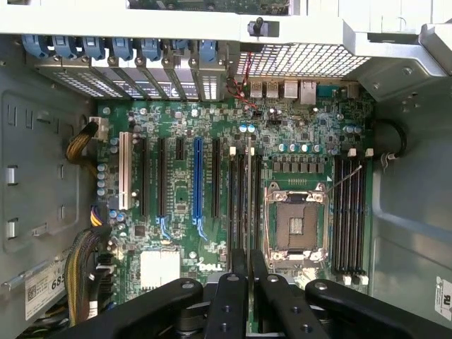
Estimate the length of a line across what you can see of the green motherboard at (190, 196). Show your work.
True size ≈ 27.3 cm
Edge pixels: (97, 203), (332, 186)
Size in pixels = √((332 − 97)² + (203 − 186)²) = 236 px
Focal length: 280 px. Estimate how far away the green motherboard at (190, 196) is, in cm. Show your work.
Depth = focal length × true size / size in pixels = 280 × 27.3 / 236 = 32.4 cm
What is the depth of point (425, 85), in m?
0.215
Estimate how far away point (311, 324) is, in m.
0.075
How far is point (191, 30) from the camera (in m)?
0.168
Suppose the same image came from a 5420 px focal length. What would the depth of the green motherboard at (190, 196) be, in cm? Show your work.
Depth = focal length × true size / size in pixels = 5420 × 27.3 / 236 = 627.0 cm
